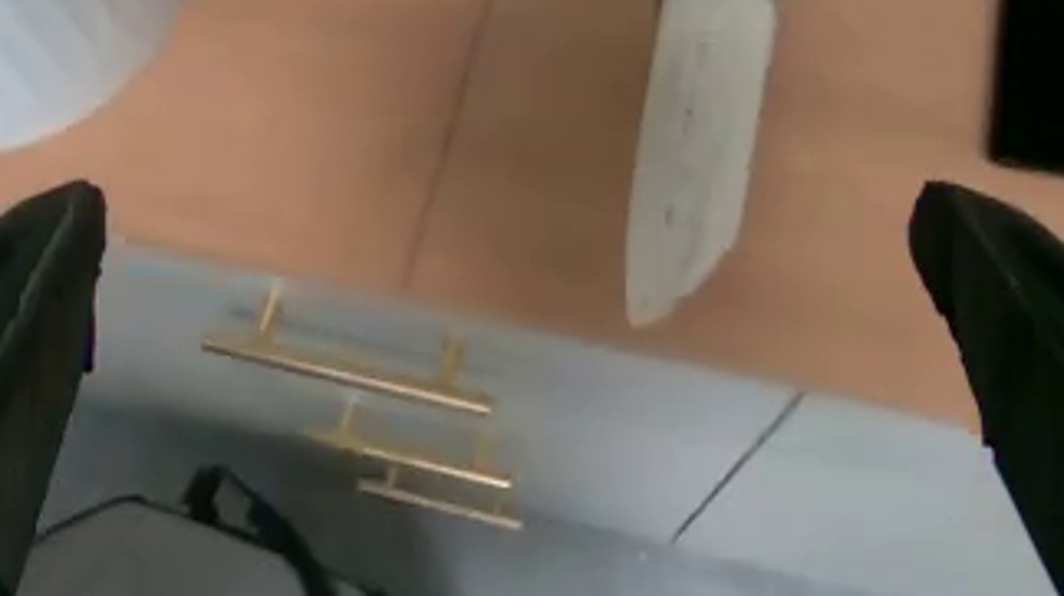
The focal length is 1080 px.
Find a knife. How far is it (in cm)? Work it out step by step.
Location: (713, 74)
Opposite edges: (659, 17), (777, 36)
Span in pixels = √((777 − 659)² + (36 − 17)²) = 120 px
Actual span ≈ 4.5 cm
Distance = focal length × actual span / span in pixels = 1080 × 4.5 / 120 = 40.5 cm
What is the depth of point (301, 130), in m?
0.433
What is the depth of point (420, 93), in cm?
43.4
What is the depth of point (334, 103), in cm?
43.6
